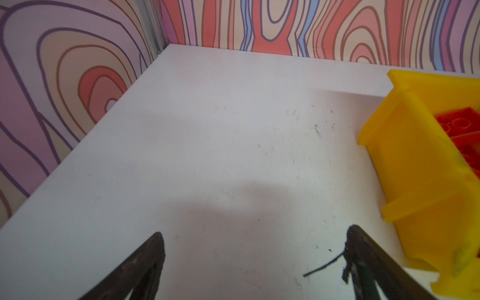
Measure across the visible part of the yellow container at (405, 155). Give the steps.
Physical span ≈ 16.9 cm
Edge pixels: (418, 73), (418, 260)
Span in pixels = 260 - 73 = 187 px
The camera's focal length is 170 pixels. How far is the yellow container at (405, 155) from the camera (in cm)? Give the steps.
Depth = focal length · physical span / span in pixels = 170 · 16.9 / 187 = 15.4 cm
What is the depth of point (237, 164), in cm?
20.2
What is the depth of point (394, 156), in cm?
17.0
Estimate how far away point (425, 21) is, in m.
0.324
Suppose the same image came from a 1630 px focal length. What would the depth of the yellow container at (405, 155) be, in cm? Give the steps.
Depth = focal length · physical span / span in pixels = 1630 · 16.9 / 187 = 147.3 cm
